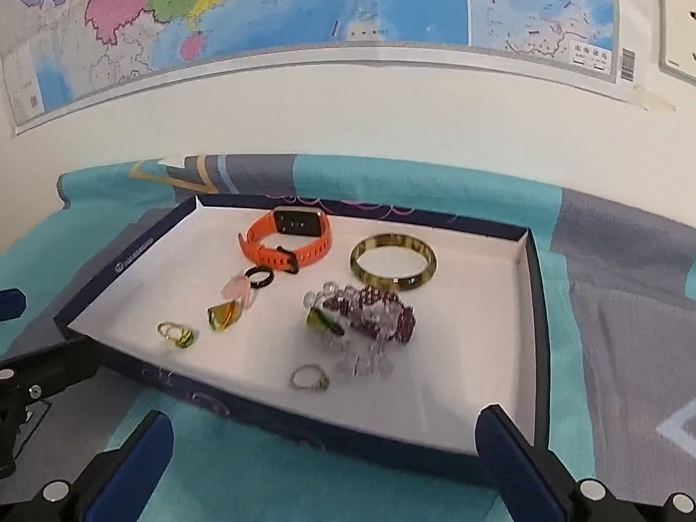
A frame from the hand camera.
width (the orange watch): 69 mm.
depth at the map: 270 mm.
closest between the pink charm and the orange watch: The pink charm.
